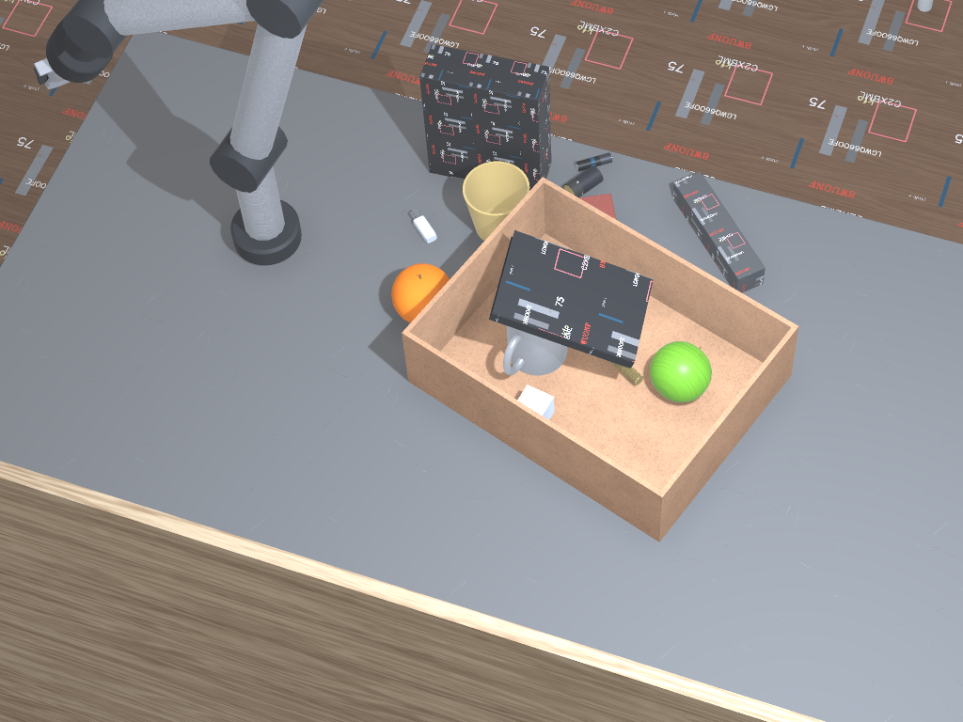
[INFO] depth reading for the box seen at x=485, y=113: 2.85 m
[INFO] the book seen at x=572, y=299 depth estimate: 2.73 m
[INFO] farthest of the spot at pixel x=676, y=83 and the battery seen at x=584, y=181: the spot at pixel x=676, y=83
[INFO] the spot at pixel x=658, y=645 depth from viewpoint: 2.62 m
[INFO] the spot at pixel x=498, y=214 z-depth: 2.86 m
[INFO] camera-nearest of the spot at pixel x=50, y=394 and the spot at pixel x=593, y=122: the spot at pixel x=50, y=394
